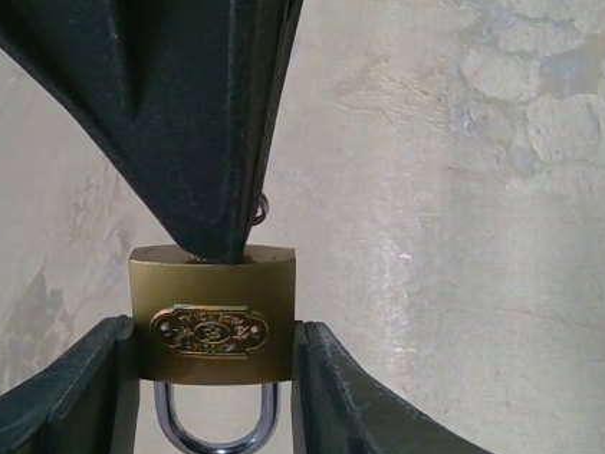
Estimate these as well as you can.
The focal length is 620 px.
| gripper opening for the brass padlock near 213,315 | 0.03 meters |
